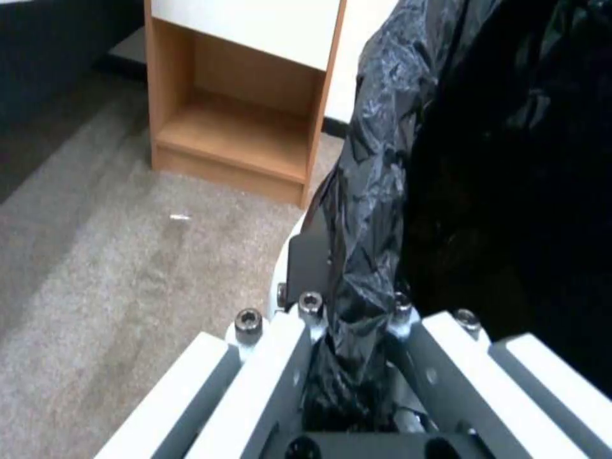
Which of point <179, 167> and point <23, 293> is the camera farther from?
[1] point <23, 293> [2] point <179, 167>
2
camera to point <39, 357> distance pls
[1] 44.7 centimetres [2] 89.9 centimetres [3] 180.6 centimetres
1
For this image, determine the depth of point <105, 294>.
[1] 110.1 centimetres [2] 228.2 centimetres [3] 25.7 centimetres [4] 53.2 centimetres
4
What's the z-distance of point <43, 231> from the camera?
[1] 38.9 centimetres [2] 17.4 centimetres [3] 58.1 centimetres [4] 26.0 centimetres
3
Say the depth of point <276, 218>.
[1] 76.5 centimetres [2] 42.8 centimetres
1
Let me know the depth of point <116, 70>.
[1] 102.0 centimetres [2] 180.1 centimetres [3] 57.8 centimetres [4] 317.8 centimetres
1
